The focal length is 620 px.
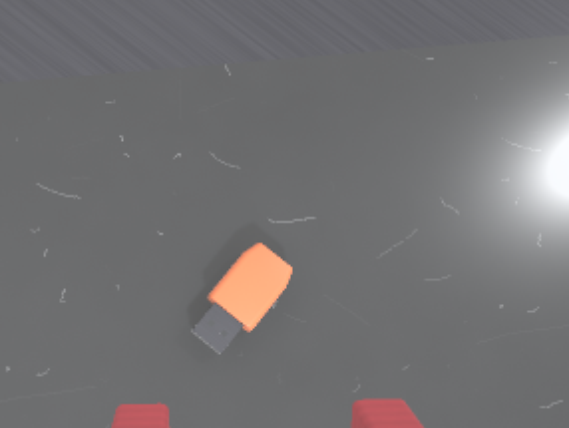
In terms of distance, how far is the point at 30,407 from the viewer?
0.183 meters

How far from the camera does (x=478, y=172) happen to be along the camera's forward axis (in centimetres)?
24.3

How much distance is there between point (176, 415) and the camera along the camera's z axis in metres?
0.193

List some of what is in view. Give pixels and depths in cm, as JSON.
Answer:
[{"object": "USB stick", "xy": [243, 295], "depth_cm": 20.2}]

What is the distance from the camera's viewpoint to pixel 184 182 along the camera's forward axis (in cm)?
21.7

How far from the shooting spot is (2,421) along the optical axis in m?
0.180

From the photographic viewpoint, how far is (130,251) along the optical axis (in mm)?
205

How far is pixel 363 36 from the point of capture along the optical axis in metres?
0.250

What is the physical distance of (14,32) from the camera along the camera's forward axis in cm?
21.9
